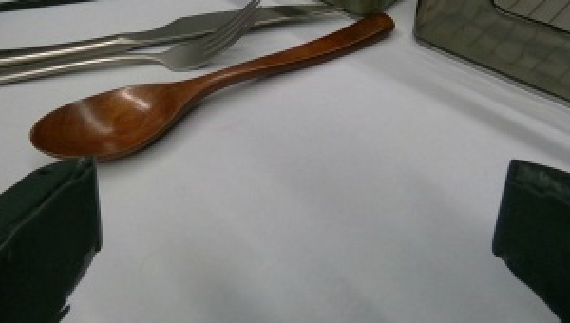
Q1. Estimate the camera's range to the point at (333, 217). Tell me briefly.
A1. 155mm from the camera.

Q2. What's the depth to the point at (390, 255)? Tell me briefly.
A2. It's about 144mm away.

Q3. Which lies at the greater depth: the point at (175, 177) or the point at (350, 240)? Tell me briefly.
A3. The point at (175, 177), I'd say.

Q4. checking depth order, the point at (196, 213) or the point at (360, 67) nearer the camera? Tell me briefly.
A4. The point at (196, 213) is in front.

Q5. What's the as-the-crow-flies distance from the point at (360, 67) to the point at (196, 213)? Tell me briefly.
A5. approx 106mm

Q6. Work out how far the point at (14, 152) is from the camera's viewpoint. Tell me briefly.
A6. About 188mm.

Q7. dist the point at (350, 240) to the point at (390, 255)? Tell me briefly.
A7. 14mm or so.

